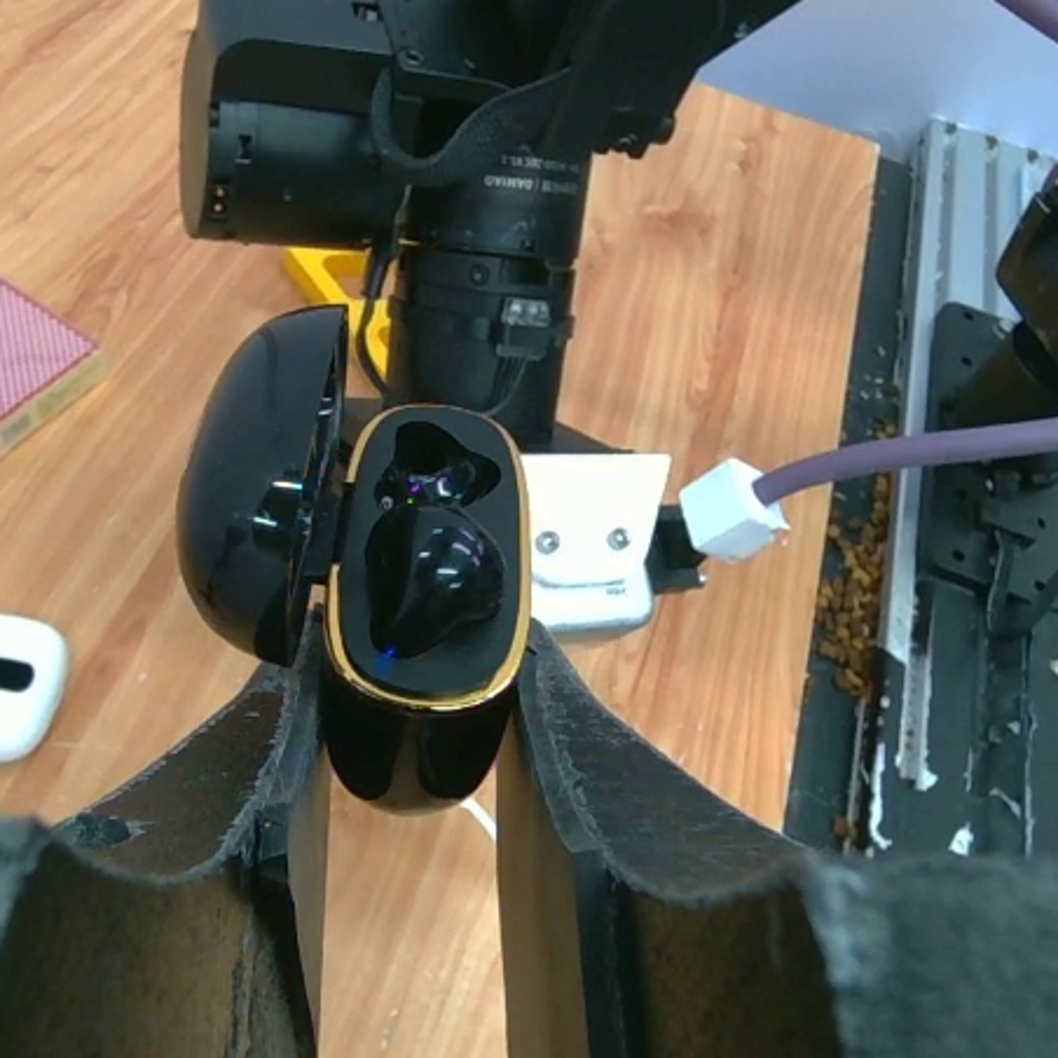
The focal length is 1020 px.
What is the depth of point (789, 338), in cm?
55.7
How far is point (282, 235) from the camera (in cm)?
28.3
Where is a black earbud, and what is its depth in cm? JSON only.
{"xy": [431, 551], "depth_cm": 10.8}
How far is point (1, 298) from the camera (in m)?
0.458
